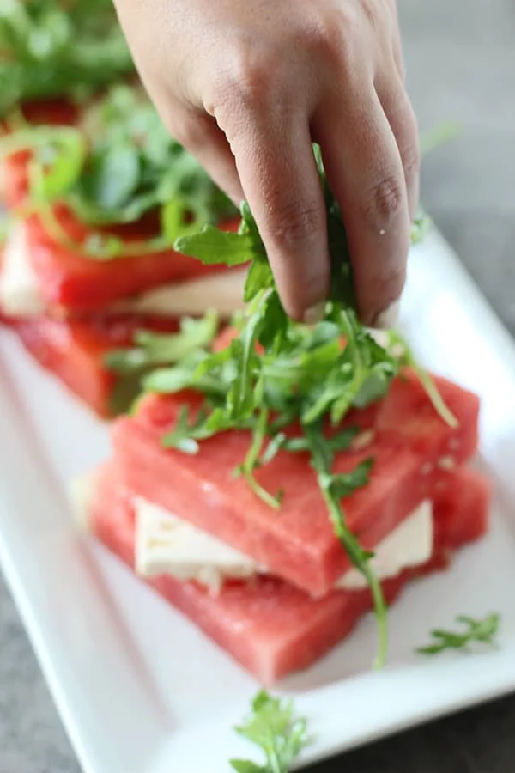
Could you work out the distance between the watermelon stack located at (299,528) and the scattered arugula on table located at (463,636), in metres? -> The distance is about 0.051 m.
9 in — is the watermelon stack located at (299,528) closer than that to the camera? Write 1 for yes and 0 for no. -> 0
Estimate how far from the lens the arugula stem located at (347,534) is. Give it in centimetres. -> The camera is 41.1 cm from the arugula stem located at (347,534).
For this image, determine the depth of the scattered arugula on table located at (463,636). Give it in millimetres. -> It's 420 mm away.
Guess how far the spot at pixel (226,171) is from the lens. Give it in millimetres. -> 387 mm.
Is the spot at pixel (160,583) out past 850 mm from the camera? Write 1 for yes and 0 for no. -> 0
